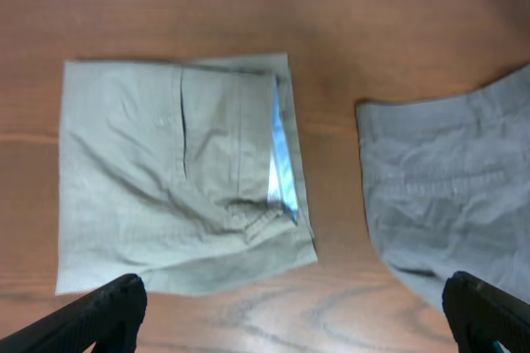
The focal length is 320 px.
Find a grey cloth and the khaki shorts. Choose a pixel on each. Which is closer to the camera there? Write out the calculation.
Grey cloth: pixel (484, 160), depth ~ 40.2 cm
Khaki shorts: pixel (170, 219), depth ~ 34.7 cm
Comparison: 34.7 < 40.2
Answer: khaki shorts
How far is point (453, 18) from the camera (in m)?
0.43
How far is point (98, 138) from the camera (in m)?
0.37
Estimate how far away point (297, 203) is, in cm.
36.7
